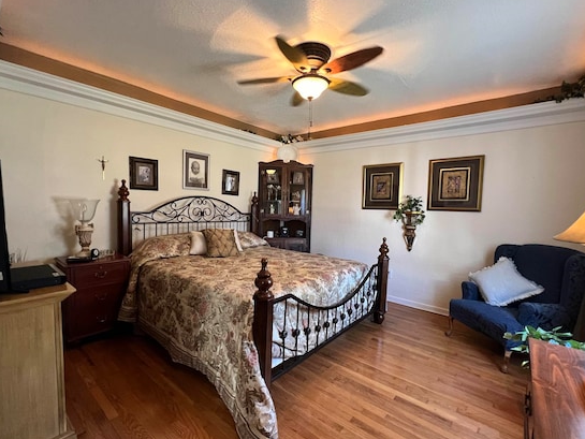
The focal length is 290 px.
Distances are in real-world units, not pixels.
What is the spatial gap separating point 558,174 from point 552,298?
1323 mm

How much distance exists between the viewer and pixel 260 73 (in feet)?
9.75

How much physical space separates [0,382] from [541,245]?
4.44 m

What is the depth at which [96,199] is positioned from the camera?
10.3 feet

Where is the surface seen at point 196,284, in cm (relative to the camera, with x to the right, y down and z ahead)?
(-78, 53, 231)

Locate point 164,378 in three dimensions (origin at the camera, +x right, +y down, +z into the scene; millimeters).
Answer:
(-1019, 1265, 2236)

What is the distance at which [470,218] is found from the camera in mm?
3669

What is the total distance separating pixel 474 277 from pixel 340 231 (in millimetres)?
2065

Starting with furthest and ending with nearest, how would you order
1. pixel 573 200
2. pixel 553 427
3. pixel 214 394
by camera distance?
pixel 573 200 > pixel 214 394 > pixel 553 427

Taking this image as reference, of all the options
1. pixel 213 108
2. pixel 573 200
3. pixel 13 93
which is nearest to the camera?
pixel 13 93

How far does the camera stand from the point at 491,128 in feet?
11.5

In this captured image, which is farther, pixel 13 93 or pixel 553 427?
pixel 13 93

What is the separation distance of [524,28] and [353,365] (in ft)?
9.56

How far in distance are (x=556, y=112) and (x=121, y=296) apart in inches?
190

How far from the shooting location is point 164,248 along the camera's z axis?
317cm

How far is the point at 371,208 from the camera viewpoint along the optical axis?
443 cm

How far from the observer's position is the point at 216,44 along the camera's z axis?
8.01ft

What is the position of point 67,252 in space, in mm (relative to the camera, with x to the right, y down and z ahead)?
(-2350, 350, 2943)

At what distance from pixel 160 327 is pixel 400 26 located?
123 inches

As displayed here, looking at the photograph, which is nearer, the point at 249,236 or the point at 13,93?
the point at 13,93

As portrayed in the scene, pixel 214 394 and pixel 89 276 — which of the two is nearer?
pixel 214 394

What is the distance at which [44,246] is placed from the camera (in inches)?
110

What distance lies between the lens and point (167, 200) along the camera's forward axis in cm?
377
